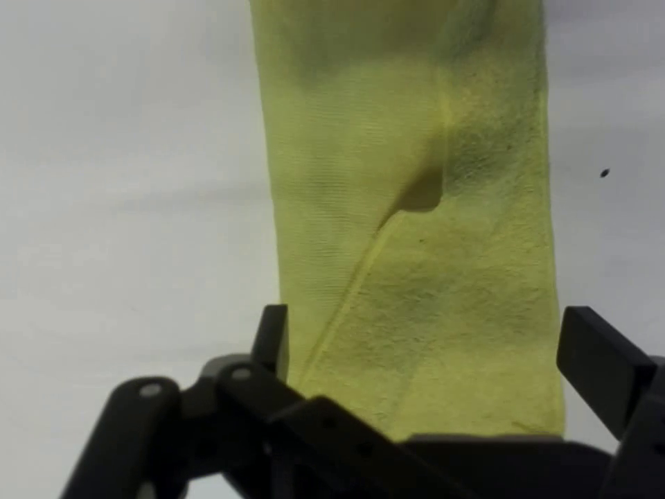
the towel near 438,276 to the surface at 292,181 dist ... 0.093 m
measured depth of the towel near 438,276 ... 0.273 m
estimated depth of the surface at 453,379 ... 0.287 m
depth of the surface at 222,421 ... 0.111 m
the surface at 564,475-the surface at 134,152 closer to camera ... The surface at 564,475
the surface at 599,219 observed depth ... 0.263 m
measured depth of the surface at 292,181 ... 0.267 m
